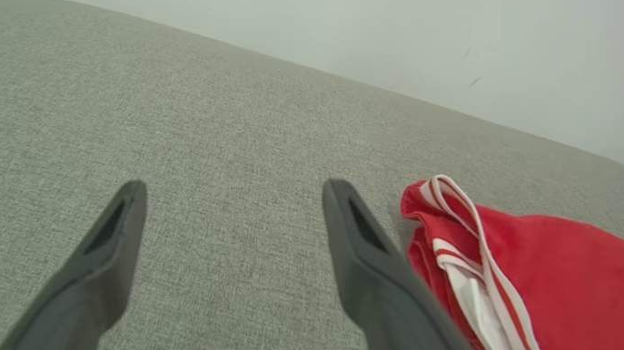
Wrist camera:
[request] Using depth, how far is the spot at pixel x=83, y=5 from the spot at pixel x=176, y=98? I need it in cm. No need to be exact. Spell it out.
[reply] Twenty-two centimetres.
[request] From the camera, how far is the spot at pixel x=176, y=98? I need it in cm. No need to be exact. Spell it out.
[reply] Thirty centimetres.
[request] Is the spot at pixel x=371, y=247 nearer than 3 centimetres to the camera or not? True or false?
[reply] False.
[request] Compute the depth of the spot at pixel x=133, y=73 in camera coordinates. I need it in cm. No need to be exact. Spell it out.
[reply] Thirty-one centimetres.
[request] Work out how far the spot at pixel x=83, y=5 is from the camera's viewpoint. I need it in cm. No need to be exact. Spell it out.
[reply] Forty-one centimetres.
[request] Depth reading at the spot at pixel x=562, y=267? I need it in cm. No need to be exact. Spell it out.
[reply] Twenty-five centimetres.
